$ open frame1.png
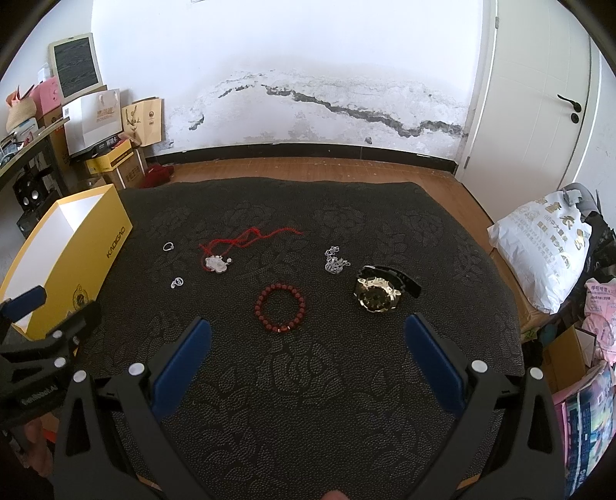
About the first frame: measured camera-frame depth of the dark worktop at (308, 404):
21 centimetres
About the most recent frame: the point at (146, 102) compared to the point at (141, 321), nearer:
the point at (141, 321)
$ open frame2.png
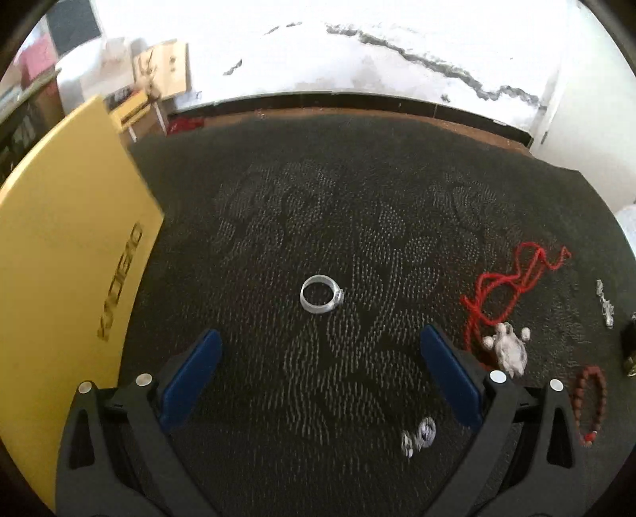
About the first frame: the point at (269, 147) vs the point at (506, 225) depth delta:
92 centimetres
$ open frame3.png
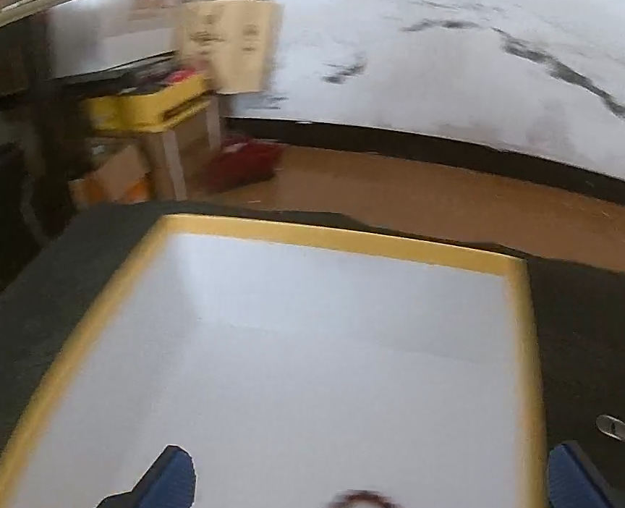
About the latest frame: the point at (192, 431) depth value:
29 centimetres
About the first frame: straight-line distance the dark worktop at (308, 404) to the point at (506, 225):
83 centimetres
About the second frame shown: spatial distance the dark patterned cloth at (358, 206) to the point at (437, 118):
147 centimetres
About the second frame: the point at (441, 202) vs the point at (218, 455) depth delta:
8 centimetres
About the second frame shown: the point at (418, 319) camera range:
12 centimetres
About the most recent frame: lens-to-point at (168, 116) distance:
120 centimetres
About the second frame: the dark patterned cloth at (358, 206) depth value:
16 centimetres
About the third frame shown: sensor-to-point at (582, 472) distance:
8 centimetres
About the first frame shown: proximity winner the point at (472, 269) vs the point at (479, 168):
the point at (472, 269)
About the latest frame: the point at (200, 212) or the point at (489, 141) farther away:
the point at (489, 141)
